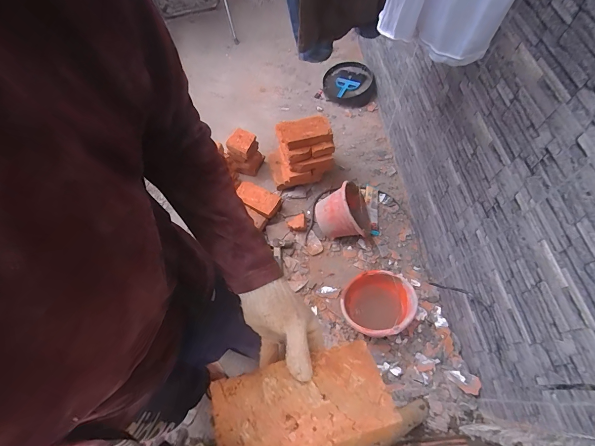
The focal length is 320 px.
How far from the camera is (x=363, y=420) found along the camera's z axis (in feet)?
1.08

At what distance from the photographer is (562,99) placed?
642 millimetres

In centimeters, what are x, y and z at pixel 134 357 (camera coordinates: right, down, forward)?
(-15.2, 12.6, 30.1)

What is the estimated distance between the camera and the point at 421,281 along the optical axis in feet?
4.12

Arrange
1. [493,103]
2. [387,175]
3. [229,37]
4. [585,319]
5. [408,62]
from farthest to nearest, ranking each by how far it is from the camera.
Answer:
[229,37] → [387,175] → [408,62] → [493,103] → [585,319]

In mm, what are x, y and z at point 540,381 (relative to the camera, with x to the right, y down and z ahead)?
(578, 376, 764)

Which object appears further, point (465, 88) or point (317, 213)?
point (317, 213)

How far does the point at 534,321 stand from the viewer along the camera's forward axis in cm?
77.8

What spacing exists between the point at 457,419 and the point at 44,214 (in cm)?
125.1

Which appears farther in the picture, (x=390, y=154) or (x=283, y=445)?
(x=390, y=154)

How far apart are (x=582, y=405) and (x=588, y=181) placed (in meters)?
0.46

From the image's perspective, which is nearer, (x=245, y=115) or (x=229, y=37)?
(x=245, y=115)

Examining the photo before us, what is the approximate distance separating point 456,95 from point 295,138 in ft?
1.92

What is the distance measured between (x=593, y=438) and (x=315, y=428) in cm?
69.1

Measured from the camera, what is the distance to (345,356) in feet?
1.26

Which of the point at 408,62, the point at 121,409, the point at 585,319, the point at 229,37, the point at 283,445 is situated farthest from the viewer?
the point at 229,37

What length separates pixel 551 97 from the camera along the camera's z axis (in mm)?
669

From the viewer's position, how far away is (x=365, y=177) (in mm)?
1563

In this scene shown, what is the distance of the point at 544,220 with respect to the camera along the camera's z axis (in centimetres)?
71.2

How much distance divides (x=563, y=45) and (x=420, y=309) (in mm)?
897

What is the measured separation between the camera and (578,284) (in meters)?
0.64

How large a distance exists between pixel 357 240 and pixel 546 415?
800 mm

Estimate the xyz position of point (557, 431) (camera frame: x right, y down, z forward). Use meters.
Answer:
(0.585, 0.468, 0.722)
